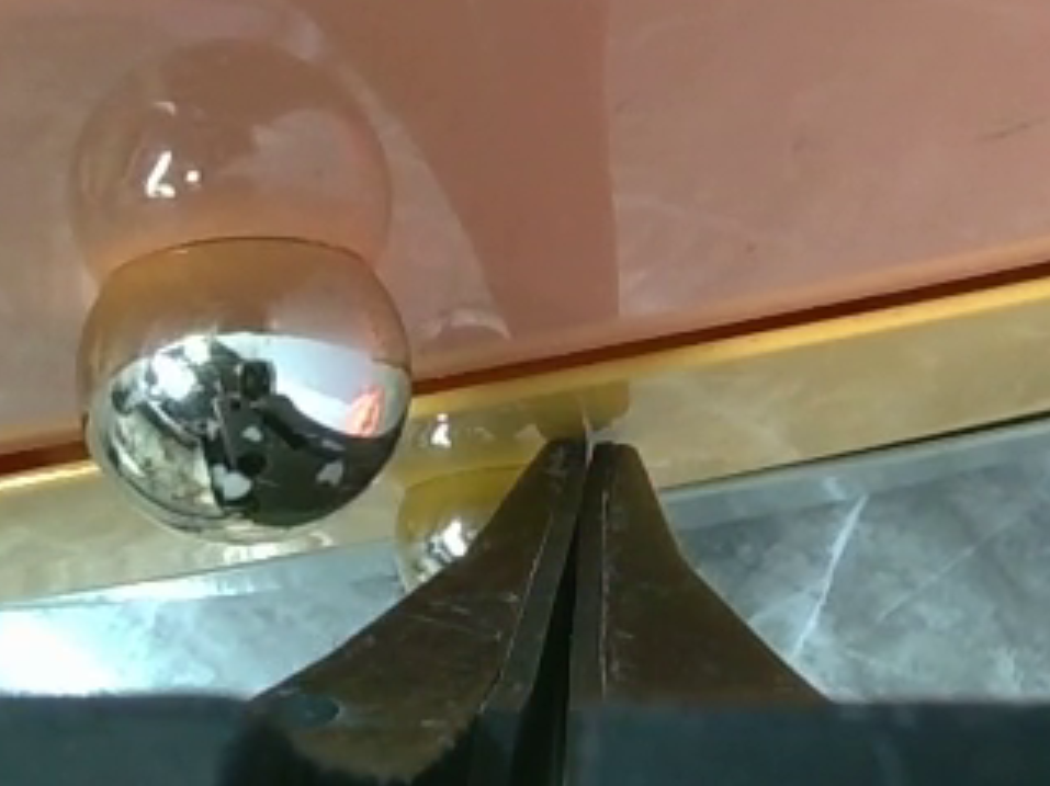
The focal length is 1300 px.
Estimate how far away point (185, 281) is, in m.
0.095
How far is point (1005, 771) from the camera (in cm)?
3.3
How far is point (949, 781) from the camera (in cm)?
3.3
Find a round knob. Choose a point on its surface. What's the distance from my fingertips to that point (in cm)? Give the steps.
Where the fingertips would meet: pixel (587, 473), depth ≈ 14.9 cm
Round knob: pixel (248, 366), depth ≈ 9.3 cm
Forward = object depth - fingertip depth = 9.3 - 14.9 = -5.6 cm
Right of the fingertips ≈ -2.2 cm
Down from the fingertips ≈ -1.5 cm
Distance = √(forward² + right² + down²) = √((-5.6)² + (-2.2)² + (-1.5)²) = 6.2 cm
